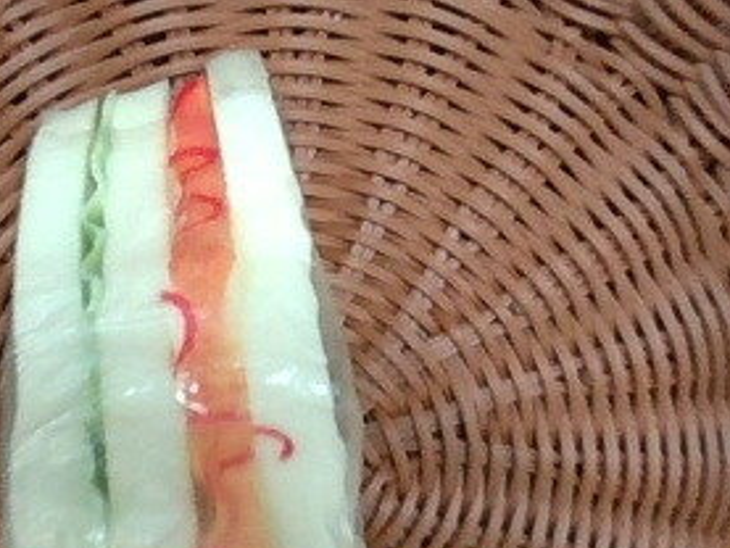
distance from camera to the point at x=227, y=338:
145 millimetres
estimated depth of the point at x=341, y=48:
220 millimetres
distance from camera to the point at x=291, y=530:
130 millimetres
